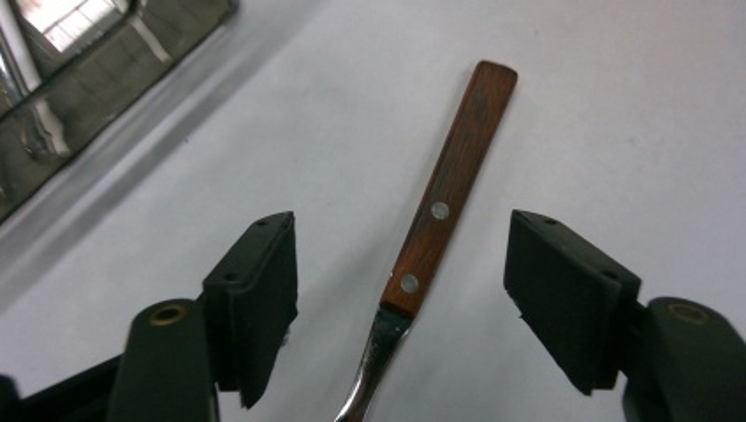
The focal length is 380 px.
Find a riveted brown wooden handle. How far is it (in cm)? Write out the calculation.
Location: (493, 78)
Edges: (396, 309), (500, 65)
Apparent size = √((500 - 396)² + (309 - 65)²) = 265 px
True size ≈ 9.5 cm
Depth = focal length × true size / apparent size = 380 × 9.5 / 265 = 13.6 cm
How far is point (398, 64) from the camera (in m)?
0.151
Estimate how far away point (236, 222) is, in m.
0.140
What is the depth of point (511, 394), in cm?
12.6
